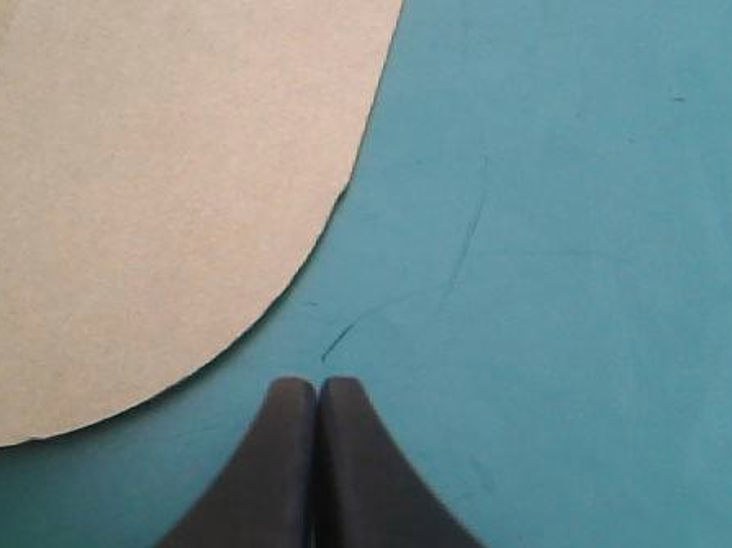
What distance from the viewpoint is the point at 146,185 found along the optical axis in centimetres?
19.5

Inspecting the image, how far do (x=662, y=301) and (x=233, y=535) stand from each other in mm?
159

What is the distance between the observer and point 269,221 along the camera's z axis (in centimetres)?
19.8

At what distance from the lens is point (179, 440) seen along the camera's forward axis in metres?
0.186

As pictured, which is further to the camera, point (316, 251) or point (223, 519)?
point (316, 251)

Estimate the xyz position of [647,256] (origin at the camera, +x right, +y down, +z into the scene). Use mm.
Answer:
(71, -5, 214)

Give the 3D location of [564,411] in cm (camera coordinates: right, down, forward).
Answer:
(4.7, 3.2, 19.9)

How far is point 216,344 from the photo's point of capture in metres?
0.189

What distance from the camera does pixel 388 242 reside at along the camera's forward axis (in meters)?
0.206

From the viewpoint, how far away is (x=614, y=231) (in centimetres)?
21.5

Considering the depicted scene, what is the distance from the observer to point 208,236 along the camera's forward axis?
194 mm

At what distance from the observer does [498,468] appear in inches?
7.62

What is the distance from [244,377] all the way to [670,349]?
0.341ft

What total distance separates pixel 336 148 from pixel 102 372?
0.262ft

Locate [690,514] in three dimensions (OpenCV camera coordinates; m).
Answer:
(0.073, 0.054, 0.196)

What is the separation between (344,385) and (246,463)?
1.03 inches

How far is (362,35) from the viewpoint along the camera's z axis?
216mm

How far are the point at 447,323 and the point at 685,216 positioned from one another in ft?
0.230

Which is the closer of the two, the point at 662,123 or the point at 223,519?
the point at 223,519

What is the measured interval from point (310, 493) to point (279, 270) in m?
0.102
